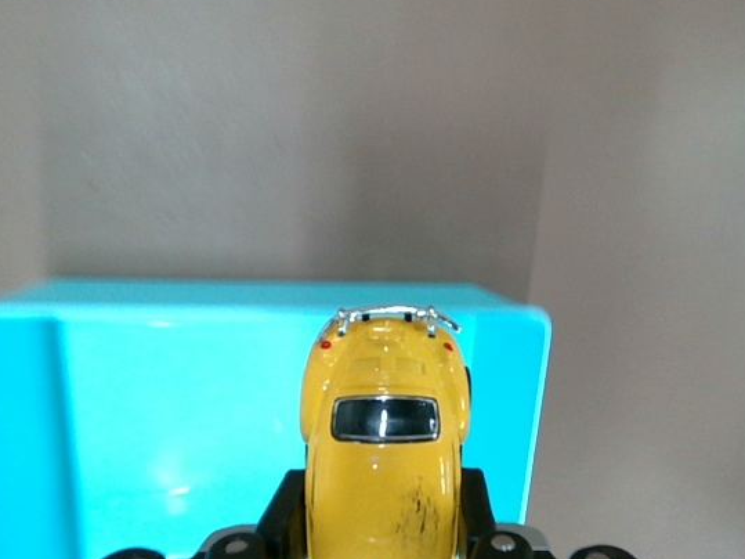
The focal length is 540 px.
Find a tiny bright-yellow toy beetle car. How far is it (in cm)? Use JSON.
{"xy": [386, 392], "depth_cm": 12.9}
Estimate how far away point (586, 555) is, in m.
0.108
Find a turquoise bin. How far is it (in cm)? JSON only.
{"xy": [133, 403], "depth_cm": 36.5}
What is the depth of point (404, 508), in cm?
12.4
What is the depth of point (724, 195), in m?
0.443
